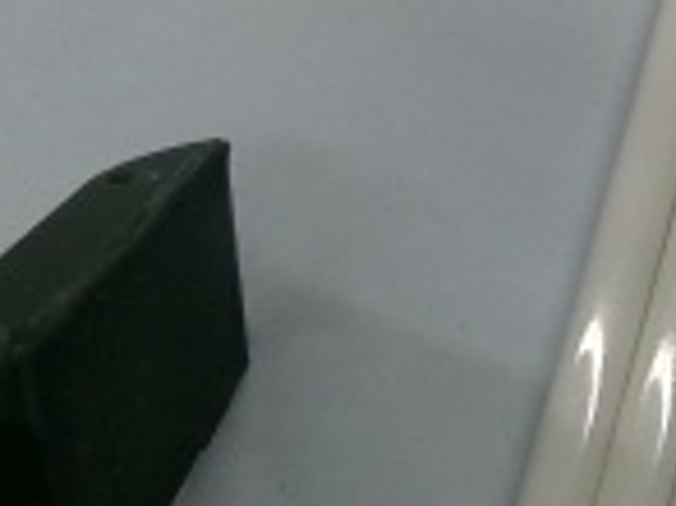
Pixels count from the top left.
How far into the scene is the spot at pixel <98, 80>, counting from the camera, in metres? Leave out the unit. 0.124
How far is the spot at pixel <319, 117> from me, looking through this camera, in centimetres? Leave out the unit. 11.7
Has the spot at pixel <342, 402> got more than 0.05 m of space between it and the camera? Yes
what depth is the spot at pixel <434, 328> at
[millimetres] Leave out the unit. 105
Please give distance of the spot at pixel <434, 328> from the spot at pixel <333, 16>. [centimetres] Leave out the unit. 4.1
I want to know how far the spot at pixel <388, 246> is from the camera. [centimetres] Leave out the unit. 10.9
